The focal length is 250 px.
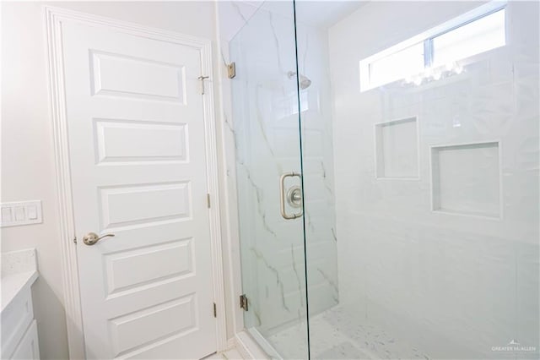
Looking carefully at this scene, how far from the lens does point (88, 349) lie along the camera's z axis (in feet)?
4.61

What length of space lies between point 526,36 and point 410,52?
57 cm

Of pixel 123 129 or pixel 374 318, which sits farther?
pixel 374 318

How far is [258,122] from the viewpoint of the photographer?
177 cm

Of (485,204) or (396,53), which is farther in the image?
(396,53)

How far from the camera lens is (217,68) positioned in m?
1.76

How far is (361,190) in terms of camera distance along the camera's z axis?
195 cm

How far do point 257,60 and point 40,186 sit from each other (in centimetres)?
145

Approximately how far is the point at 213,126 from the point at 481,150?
5.15ft

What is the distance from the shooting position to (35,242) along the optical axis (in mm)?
1295

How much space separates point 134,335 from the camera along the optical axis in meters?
1.52

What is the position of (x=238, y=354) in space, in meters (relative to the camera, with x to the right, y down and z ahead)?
(-0.22, 1.21, 1.76)

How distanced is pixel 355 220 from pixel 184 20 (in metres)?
1.87

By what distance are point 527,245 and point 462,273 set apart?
0.34 metres

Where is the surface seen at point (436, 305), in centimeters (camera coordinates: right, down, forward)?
(101, 76, 152)

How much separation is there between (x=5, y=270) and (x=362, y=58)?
247cm

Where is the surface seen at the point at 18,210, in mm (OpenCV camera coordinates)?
(-1246, 153, 1251)

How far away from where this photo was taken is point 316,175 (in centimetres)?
195

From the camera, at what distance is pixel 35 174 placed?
128 centimetres

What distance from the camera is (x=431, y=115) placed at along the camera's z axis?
1501 mm
